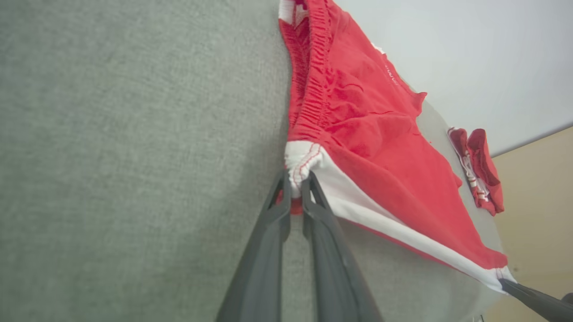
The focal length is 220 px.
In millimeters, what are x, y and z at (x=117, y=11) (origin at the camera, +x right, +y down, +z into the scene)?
(-96, -90, 116)

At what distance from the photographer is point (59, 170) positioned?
0.081 meters

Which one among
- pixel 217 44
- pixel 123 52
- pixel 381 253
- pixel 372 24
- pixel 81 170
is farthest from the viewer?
pixel 372 24

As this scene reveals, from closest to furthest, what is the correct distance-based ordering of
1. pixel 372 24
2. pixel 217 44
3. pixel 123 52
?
1. pixel 123 52
2. pixel 217 44
3. pixel 372 24

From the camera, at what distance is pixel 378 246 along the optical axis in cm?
18.8

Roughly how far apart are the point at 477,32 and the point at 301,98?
0.756 m

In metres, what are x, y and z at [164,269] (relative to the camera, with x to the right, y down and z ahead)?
(-0.053, 0.044, 0.092)

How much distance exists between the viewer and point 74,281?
7.4 cm

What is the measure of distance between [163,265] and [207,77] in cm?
11.1

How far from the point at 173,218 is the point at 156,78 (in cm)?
7.8

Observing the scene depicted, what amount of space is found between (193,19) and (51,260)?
159 millimetres

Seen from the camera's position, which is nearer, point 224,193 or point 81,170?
point 81,170

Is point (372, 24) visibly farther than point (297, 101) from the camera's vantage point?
Yes

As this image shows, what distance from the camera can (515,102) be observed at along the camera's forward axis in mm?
814

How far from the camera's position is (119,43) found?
11.1 cm

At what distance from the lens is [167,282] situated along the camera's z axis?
9.1 cm

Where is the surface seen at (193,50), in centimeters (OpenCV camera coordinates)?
(-6.1, -7.8, 13.8)

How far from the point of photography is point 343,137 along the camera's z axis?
183 millimetres

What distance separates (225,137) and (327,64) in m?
0.116

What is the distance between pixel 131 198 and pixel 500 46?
977 millimetres

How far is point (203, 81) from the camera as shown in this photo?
0.135 meters

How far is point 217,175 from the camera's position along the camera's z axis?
12.1cm

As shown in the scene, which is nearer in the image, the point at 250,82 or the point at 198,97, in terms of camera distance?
the point at 198,97
